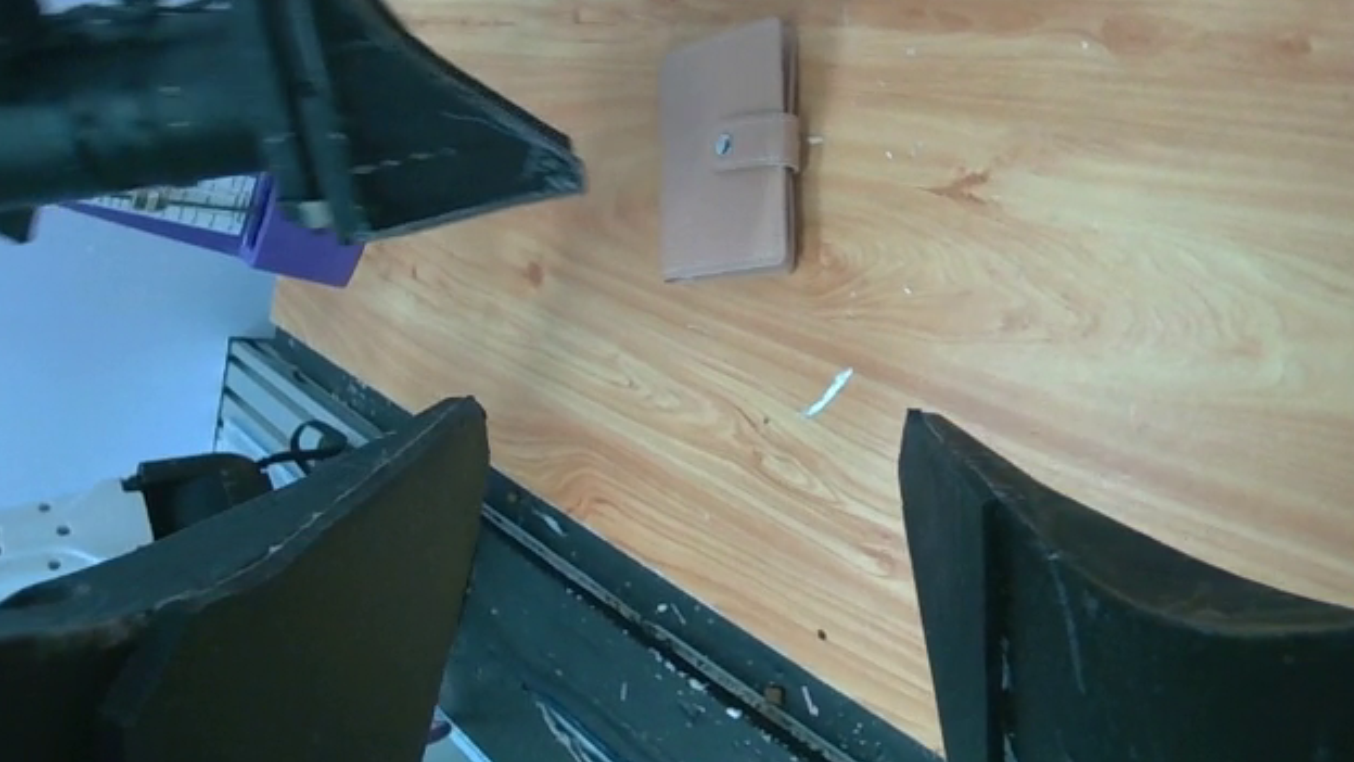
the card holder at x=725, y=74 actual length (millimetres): 105
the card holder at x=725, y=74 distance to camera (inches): 15.8
